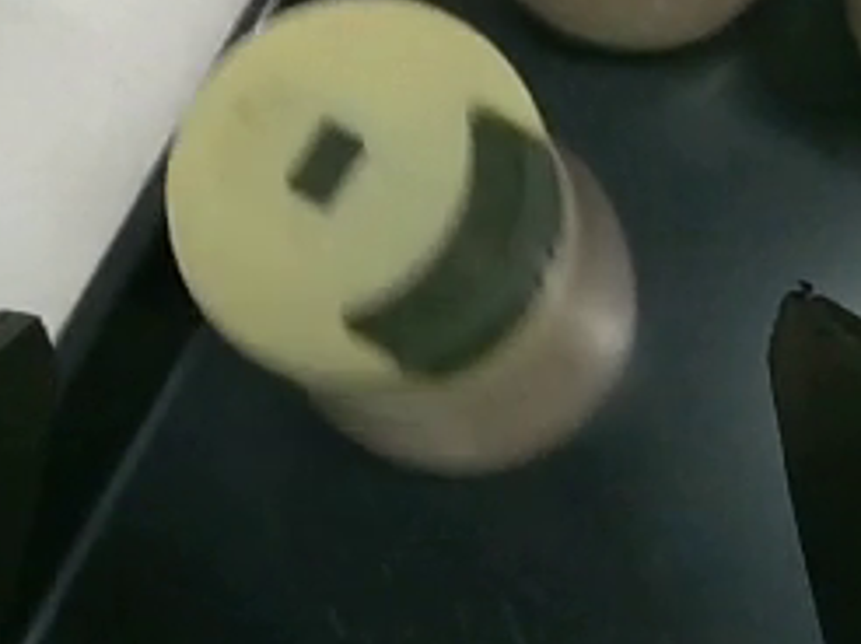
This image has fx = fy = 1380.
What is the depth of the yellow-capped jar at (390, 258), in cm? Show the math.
Actual size ~ 4.4 cm
Endpoints: (292, 384), (527, 84)
Size in the image = sqrt((527 - 292)**2 + (384 - 84)**2) = 381 px
Distance from the camera = focal length * actual size / size in the image = 1380 * 4.4 / 381 = 15.9 cm
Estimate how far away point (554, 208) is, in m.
0.163
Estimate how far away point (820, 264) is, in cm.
25.8
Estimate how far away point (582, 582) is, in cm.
25.0
